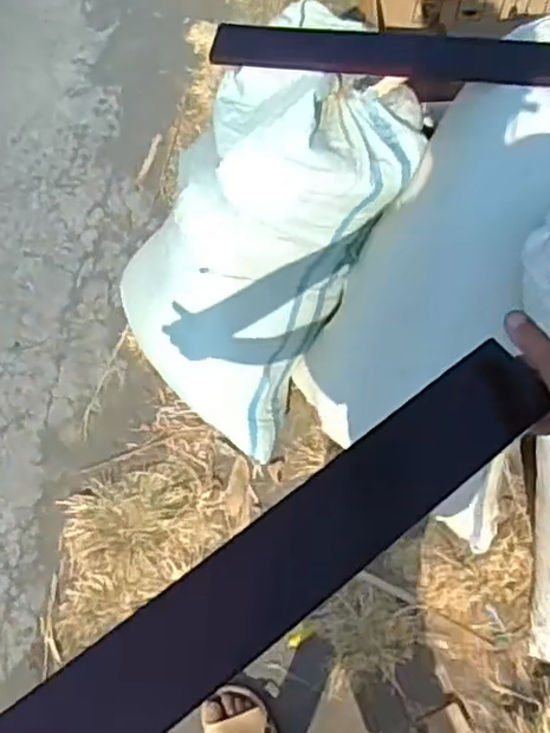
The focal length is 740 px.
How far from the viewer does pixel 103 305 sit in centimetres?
163.7

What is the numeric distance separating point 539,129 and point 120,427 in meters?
0.944

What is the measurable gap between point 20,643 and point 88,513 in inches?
9.96

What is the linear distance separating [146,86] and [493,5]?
0.864 metres

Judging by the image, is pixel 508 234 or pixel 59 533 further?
pixel 59 533

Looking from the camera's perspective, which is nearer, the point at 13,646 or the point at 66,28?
the point at 13,646

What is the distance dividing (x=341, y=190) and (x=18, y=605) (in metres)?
0.935

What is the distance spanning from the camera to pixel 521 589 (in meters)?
1.376

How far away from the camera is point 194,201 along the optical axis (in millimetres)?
1261

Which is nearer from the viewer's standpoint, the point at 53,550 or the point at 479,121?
the point at 479,121

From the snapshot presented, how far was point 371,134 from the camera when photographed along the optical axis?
1.210 m

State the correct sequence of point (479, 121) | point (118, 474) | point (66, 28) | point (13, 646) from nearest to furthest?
1. point (479, 121)
2. point (13, 646)
3. point (118, 474)
4. point (66, 28)

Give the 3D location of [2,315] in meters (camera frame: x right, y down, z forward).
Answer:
(-0.598, -0.113, 1.606)

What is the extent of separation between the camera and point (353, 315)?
139.1cm

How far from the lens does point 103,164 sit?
1.795 metres

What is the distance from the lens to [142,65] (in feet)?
6.371

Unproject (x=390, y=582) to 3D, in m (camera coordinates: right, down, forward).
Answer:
(0.211, 0.394, 1.380)

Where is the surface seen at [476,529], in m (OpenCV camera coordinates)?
(0.364, 0.295, 1.376)

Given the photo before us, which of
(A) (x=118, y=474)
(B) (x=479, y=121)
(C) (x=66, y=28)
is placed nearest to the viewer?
(B) (x=479, y=121)

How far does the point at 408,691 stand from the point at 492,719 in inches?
5.56

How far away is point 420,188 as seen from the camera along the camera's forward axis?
125.0 cm

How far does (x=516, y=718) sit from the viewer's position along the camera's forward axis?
1.267m

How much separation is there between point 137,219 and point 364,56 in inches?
27.95
